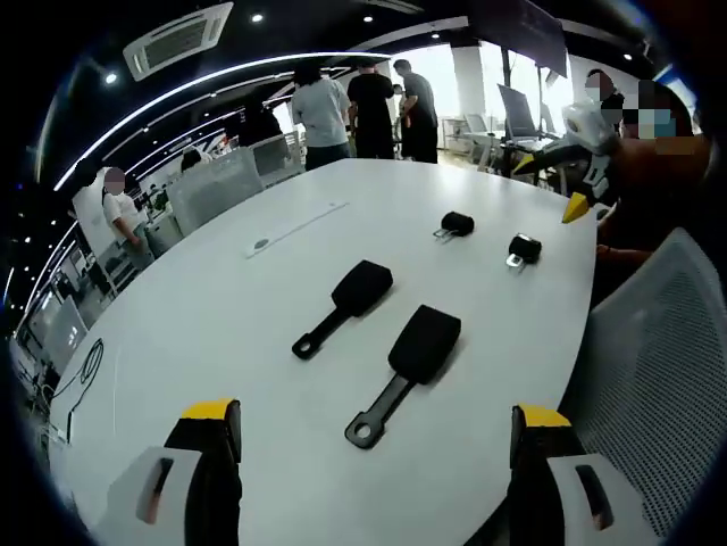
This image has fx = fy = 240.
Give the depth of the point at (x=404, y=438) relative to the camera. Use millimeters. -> 184 mm
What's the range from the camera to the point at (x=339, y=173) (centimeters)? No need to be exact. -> 87 cm
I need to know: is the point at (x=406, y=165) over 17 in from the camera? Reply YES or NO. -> YES
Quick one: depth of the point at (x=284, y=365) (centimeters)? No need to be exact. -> 26 cm
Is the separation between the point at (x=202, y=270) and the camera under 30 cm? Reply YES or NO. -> NO
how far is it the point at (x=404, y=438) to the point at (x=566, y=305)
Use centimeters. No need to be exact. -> 26 cm
